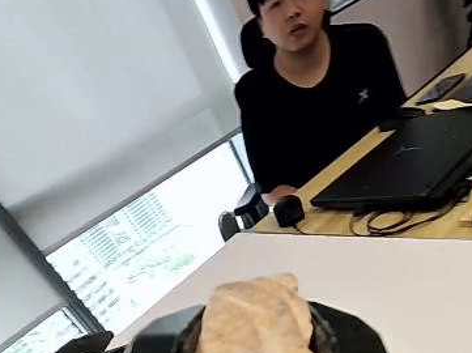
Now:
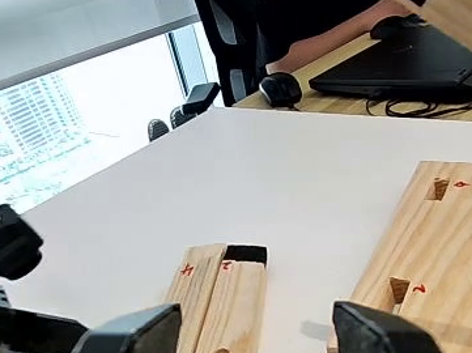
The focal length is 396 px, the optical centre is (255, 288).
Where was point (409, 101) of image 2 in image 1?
[390, 211]
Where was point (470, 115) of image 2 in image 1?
[432, 228]
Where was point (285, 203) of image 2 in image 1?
hidden
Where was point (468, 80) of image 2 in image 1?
[435, 191]
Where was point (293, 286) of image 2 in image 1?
out of view
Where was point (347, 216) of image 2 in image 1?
out of view
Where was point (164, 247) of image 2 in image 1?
out of view
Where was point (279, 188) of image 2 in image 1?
hidden
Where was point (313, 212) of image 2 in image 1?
hidden
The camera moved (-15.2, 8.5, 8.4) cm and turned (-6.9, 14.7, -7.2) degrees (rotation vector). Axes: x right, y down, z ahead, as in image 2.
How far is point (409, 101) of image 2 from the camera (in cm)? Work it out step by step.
Same point in image 1: (390, 211)
Lens distortion: small
Without the rotation = (390, 211) rotated by (6.9, -14.7, 7.2) degrees = (297, 177)
Parallax in x = 297 − 409 = -112 px
Pixels from centre = 297 − 255 = 42 px
Depth = (focal length × move right − pixels from centre × move ahead) / parallax = (396 × (-15.2) − 42 × 8.4) / (-112) = (-6019.2 − 352.8) / (-112) = -6372 / (-112) = 56.9 cm
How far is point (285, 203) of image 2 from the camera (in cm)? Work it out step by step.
Same point in image 1: hidden, so can't triangulate
Depth ≈ 40.2 cm
